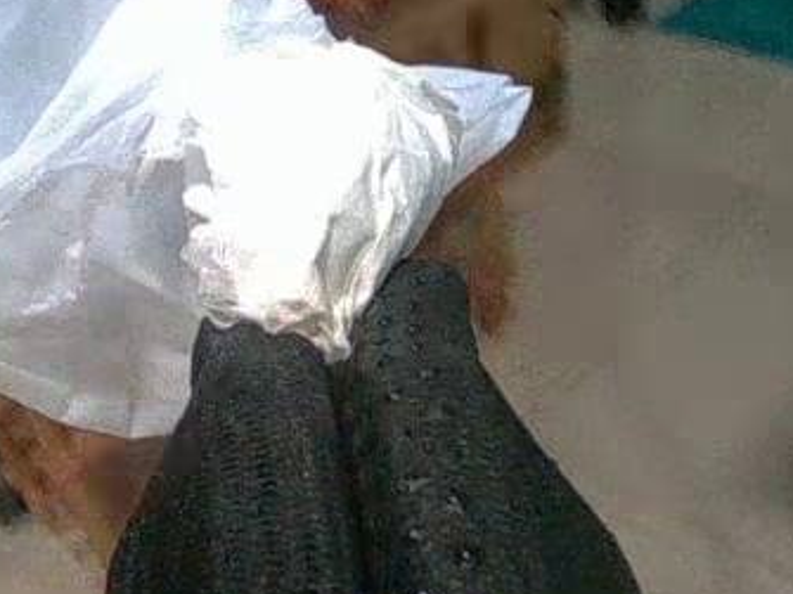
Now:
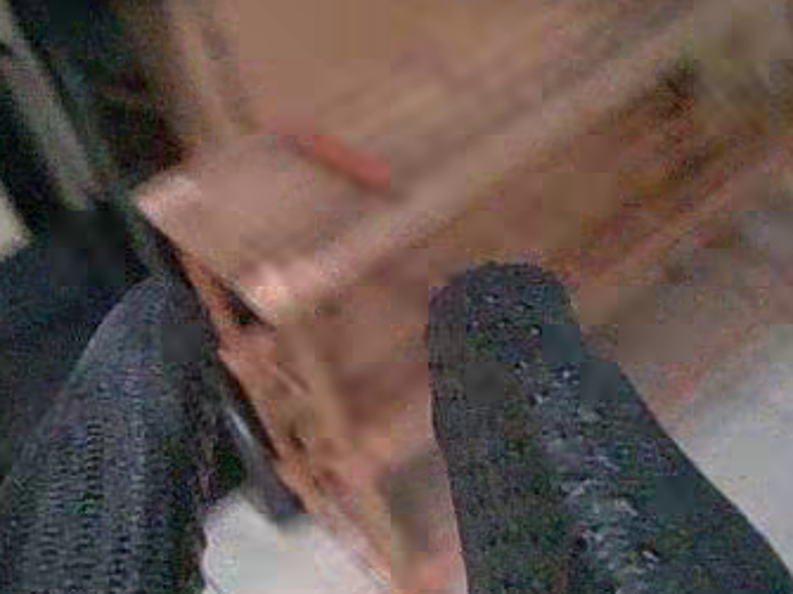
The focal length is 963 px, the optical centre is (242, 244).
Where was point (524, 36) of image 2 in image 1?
hidden
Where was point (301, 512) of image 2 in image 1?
[24, 511]
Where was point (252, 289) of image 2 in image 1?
out of view
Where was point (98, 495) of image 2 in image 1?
on the gripper
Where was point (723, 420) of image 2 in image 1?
hidden
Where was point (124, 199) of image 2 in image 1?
out of view
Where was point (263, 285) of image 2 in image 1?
out of view
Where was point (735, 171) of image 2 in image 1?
hidden
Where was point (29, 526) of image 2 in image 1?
on the gripper
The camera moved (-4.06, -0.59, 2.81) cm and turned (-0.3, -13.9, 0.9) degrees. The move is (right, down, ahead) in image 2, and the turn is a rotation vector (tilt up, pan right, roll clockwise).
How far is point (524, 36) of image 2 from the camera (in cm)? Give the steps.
Same point in image 1: hidden, so can't triangulate
Depth by eye ≈ 84.2 cm
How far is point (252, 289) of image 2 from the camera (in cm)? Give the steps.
Same point in image 1: out of view, so can't triangulate
Depth by eye ≈ 67.3 cm
